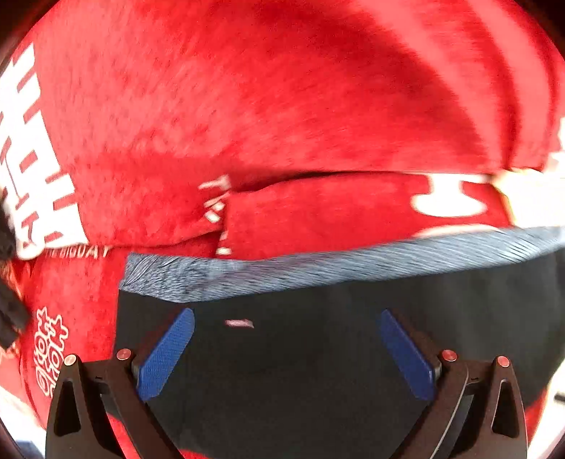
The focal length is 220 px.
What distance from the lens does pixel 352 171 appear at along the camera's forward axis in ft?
0.658

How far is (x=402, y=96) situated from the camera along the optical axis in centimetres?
12.4

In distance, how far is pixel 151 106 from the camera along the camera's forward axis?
0.447ft

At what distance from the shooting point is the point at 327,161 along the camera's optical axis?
188mm

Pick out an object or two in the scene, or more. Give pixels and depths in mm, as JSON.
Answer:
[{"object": "red blanket", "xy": [247, 104], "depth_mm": 145}, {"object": "grey-blue waistband", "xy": [319, 271], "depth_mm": 165}]

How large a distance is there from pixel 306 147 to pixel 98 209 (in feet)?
0.760

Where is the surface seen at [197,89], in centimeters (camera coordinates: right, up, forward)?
(-6.3, 10.5, 13.3)

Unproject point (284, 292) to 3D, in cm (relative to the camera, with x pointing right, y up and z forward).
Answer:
(0.2, -4.8, 16.4)

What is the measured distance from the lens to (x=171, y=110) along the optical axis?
14.3 cm

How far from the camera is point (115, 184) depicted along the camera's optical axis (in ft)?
0.595

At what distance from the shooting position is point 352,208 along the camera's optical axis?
194mm

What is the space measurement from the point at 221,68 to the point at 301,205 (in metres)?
0.134

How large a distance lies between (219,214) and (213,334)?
0.380ft

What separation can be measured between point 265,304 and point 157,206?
0.154 m

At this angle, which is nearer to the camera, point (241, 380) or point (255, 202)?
point (241, 380)

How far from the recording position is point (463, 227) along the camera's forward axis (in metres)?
0.173

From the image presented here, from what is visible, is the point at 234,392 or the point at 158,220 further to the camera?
the point at 158,220
